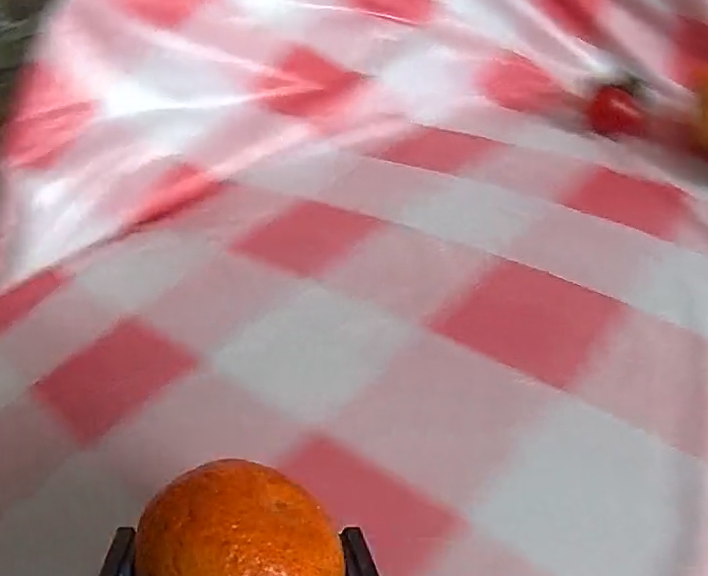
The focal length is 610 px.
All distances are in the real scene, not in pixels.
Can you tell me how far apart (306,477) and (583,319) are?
11.4 centimetres

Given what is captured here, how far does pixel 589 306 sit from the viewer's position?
215 millimetres

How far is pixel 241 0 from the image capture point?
337 millimetres

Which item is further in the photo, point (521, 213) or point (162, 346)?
point (521, 213)

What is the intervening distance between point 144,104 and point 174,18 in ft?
0.186

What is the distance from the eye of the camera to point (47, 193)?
0.284 m

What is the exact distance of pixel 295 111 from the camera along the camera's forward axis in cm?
34.0

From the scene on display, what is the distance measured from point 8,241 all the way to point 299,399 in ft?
0.644

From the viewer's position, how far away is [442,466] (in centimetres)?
16.6

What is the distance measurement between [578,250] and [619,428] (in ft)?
0.317

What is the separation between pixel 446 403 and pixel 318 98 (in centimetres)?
22.3

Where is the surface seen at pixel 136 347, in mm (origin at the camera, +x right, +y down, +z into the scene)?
(-87, 23, 231)

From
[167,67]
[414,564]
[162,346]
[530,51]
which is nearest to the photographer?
[414,564]

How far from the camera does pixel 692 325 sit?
0.200 metres

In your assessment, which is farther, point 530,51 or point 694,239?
point 530,51

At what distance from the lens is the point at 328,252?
0.267 m

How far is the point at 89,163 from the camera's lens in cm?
29.8

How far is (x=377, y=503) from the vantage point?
0.158m

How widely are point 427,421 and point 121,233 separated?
0.208m

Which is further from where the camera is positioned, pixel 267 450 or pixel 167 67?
pixel 167 67

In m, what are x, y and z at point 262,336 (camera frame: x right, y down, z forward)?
(-0.034, 0.018, 0.225)

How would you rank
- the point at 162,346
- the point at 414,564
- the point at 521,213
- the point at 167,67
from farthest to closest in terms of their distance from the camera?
the point at 167,67
the point at 521,213
the point at 162,346
the point at 414,564

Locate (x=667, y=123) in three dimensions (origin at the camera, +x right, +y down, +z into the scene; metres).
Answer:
(0.210, -0.115, 0.356)
